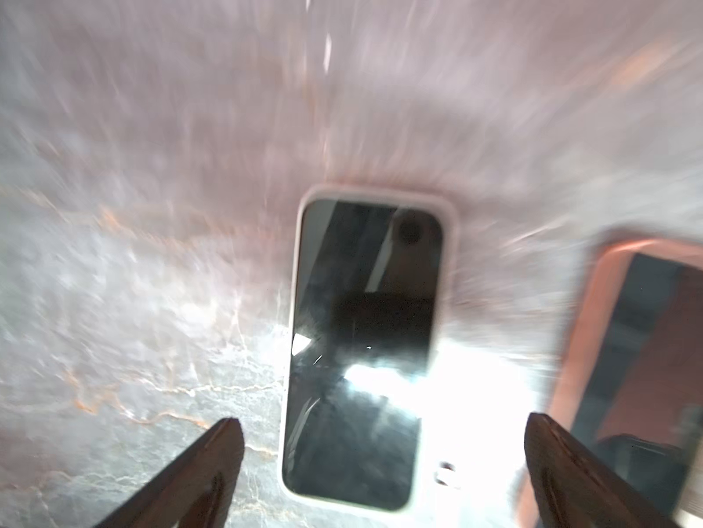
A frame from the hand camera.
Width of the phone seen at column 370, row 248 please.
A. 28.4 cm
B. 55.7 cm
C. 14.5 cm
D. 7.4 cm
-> D
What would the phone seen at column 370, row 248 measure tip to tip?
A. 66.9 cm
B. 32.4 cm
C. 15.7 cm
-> C
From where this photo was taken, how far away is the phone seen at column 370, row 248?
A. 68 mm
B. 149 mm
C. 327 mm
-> B
